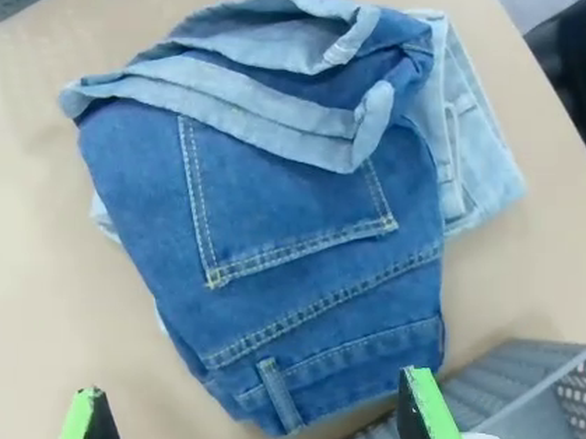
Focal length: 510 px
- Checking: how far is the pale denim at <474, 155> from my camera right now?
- That's 37.8 cm.
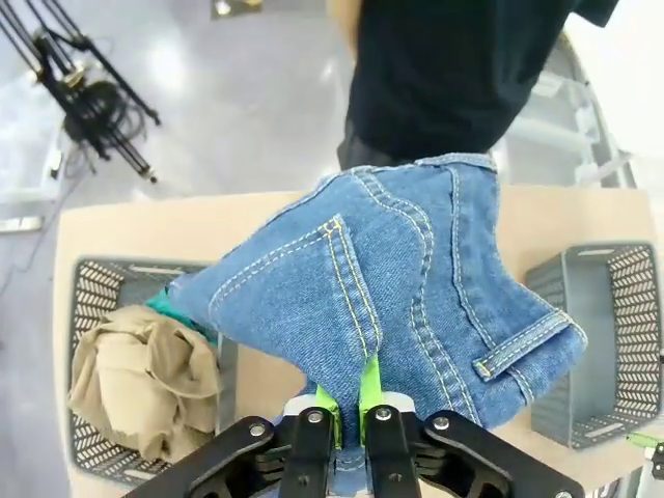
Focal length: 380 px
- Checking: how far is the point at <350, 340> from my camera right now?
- That's 12.4 cm.
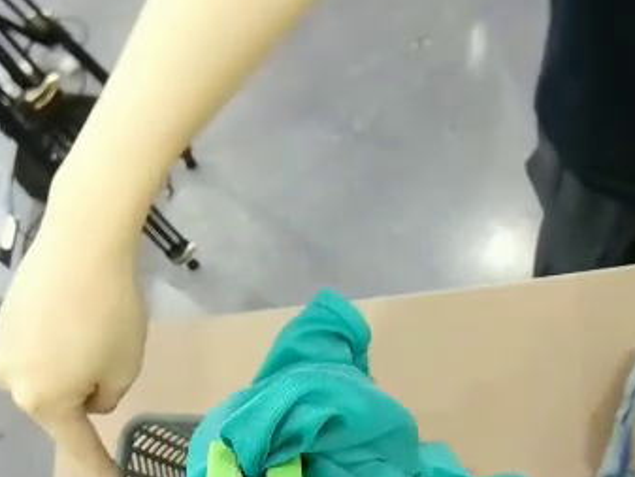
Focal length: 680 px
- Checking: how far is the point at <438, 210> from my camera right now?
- That's 160.1 cm.
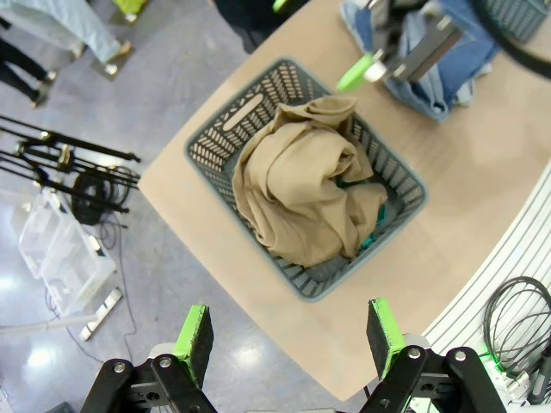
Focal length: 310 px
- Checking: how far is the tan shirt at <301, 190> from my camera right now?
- That's 36.5 cm.
